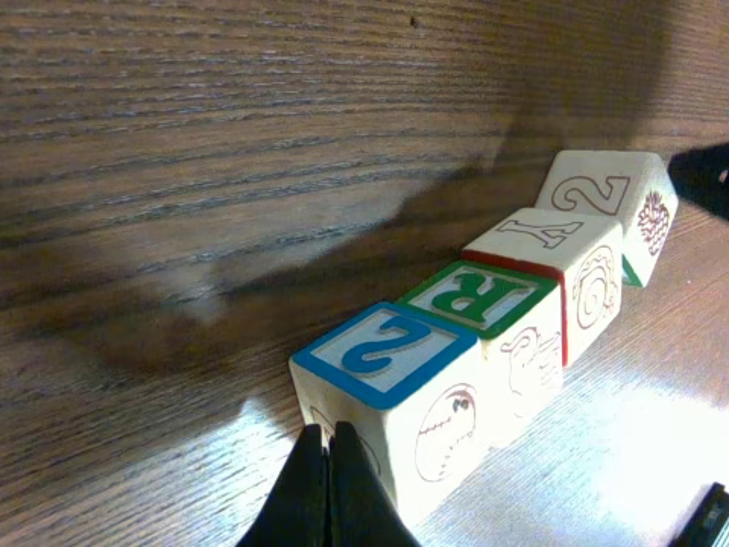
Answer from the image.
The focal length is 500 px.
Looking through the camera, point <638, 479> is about 309 mm away.
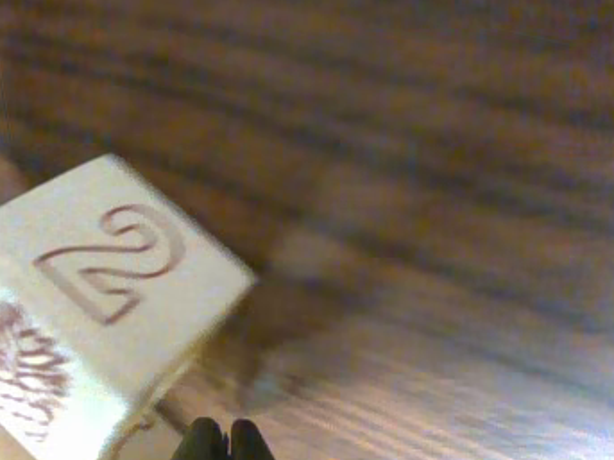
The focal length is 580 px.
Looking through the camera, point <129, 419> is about 69 mm away.
